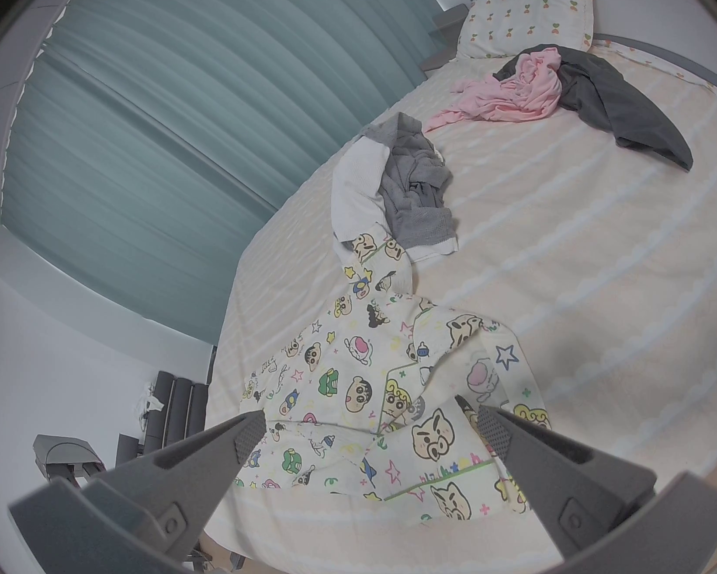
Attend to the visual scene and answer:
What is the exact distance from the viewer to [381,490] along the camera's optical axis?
0.657ft

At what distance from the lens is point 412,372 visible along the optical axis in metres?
0.26

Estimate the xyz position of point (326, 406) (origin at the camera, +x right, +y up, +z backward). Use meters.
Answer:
(-0.051, -0.187, -0.327)

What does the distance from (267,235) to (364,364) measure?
1.00 metres

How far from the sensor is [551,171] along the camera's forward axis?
25.6 cm

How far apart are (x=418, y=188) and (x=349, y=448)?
416 mm

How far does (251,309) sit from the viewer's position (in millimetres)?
777

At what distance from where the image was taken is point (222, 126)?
3.360 feet

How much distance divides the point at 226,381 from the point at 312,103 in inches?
56.24

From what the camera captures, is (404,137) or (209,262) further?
(209,262)

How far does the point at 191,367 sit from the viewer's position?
1781mm

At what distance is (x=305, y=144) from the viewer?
122.5 centimetres

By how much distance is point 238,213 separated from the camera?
1402mm

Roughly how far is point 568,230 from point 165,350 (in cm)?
258.4

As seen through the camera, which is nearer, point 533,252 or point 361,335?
point 533,252

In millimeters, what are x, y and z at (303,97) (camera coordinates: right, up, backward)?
(-310, 1063, -1045)

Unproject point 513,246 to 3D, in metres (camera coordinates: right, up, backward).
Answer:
(0.200, 0.055, -0.256)

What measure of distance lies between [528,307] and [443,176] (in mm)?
278

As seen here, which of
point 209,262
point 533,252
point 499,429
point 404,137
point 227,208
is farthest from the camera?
point 209,262

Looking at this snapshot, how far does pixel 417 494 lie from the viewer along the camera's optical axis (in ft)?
0.56

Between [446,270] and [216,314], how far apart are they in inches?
85.75

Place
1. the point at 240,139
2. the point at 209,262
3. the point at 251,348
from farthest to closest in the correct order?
the point at 209,262 → the point at 240,139 → the point at 251,348

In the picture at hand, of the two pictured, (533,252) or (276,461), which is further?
(276,461)
